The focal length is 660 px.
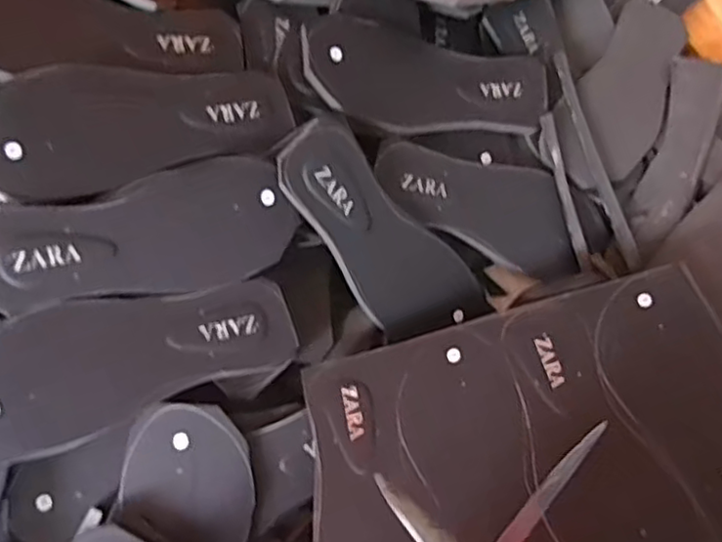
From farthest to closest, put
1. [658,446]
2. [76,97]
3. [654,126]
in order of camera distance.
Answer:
[654,126], [76,97], [658,446]

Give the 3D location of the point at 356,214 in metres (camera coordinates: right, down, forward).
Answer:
(-0.003, -0.048, 0.593)

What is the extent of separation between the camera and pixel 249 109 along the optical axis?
23.32 inches

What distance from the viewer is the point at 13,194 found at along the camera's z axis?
0.511 m

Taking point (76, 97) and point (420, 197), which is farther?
point (420, 197)

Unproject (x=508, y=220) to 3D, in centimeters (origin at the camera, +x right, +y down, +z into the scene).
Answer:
(14.8, -4.9, 65.9)

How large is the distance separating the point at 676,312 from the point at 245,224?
36.7cm

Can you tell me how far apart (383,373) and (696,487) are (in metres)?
0.253

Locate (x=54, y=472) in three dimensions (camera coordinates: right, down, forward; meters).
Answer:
(-0.237, 0.158, 0.508)

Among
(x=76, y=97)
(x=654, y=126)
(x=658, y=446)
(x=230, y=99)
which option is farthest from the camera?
(x=654, y=126)

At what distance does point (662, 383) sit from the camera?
510 mm

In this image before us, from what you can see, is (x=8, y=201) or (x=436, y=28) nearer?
(x=8, y=201)

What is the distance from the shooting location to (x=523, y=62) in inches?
27.06

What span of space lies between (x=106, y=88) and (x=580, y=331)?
0.434 meters

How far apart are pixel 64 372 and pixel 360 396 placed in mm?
227

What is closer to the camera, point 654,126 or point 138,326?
point 138,326

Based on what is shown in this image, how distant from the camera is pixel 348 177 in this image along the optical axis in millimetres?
587

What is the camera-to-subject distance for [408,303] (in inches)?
24.50

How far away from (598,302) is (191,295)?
13.46 inches

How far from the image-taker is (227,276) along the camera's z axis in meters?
0.547

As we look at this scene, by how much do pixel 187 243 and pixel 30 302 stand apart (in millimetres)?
121

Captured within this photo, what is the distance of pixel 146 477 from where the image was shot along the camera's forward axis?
1.649 feet

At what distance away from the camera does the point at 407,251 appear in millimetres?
617
